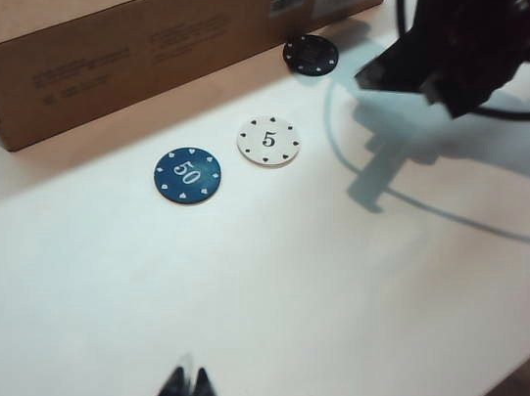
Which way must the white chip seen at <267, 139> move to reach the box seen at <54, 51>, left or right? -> left
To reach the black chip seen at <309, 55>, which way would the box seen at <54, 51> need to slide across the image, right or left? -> right
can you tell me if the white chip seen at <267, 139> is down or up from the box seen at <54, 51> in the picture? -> down
